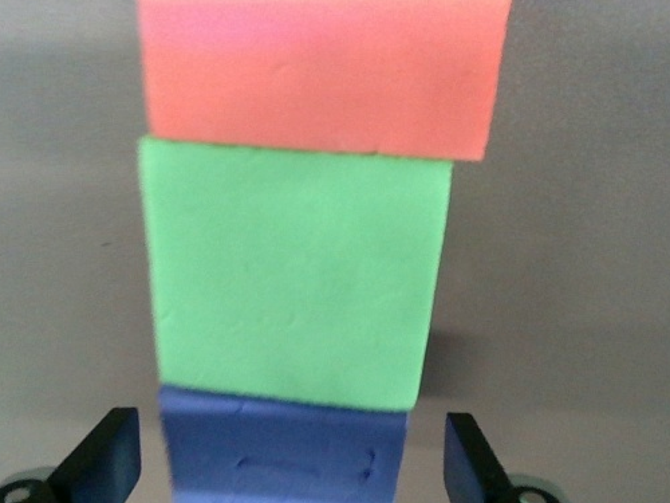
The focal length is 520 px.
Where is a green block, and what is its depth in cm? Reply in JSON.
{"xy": [292, 259], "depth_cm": 10.5}
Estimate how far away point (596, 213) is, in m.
0.150
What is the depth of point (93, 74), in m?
0.150
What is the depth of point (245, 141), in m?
0.097
